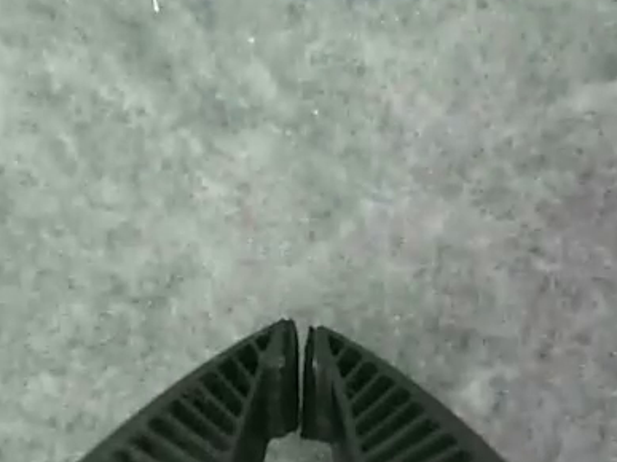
Query: Let me know the depth of the point at <609, 407>. Answer in inches. Round it. Digits only.
Result: 5
Query: How far off is the point at <67, 367> from whoever took this picture? Answer in inches. Round it. Digits only.
Result: 5
Query: Find the distance between the point at <198, 281> and the camera. Answer in inches. Round it. Digits only.
Result: 5
Query: Let me know the depth of the point at <150, 179>. Answer in inches. Round it. Digits only.
Result: 5
